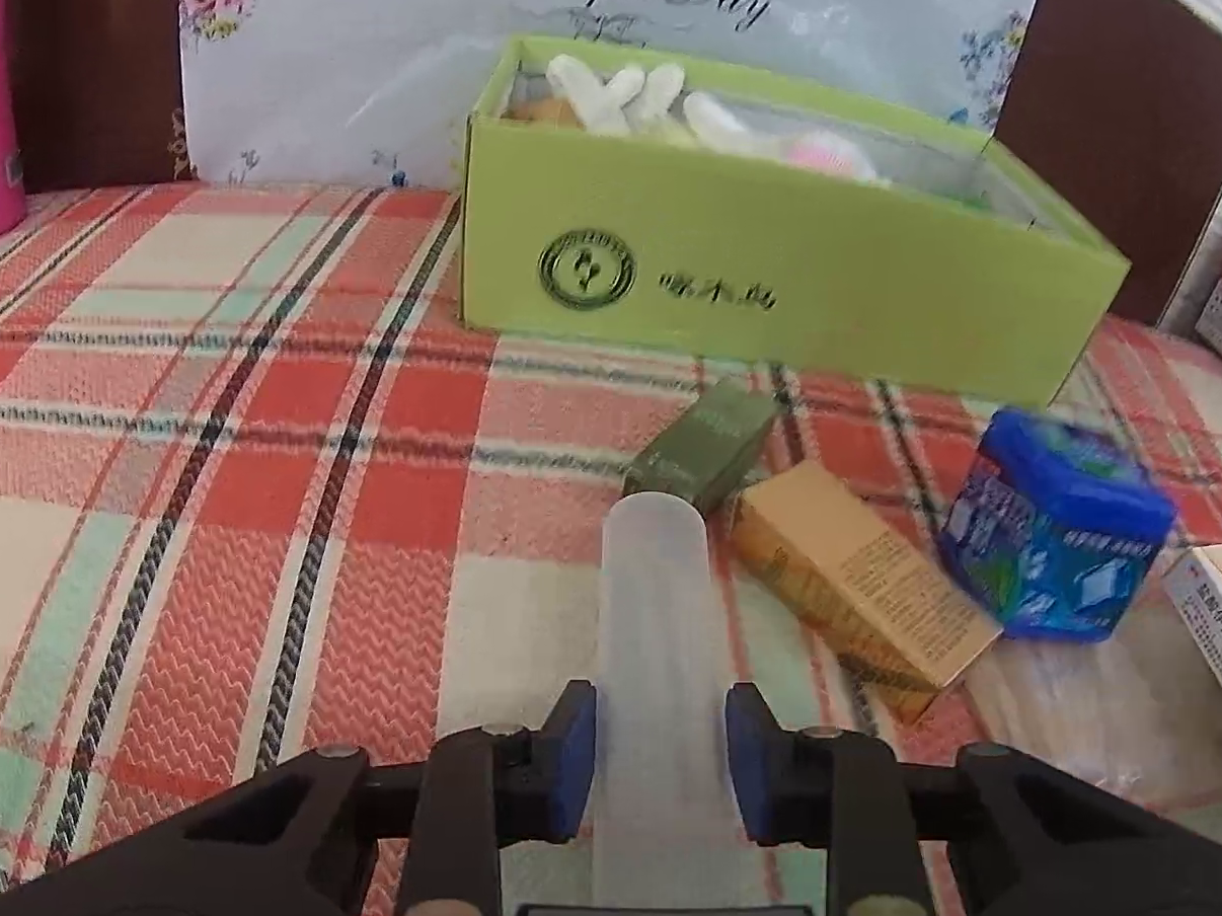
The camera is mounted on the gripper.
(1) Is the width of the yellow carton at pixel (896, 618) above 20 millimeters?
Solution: Yes
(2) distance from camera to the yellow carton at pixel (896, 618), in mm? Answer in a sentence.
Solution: Along the camera's viewing axis, the yellow carton at pixel (896, 618) is 195 millimeters out.
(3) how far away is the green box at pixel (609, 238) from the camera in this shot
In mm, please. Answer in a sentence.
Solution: The estimated depth of the green box at pixel (609, 238) from the camera is 259 millimeters.
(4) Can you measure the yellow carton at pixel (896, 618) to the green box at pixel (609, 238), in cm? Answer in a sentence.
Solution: The Euclidean distance from the yellow carton at pixel (896, 618) to the green box at pixel (609, 238) measures 16.5 centimeters.
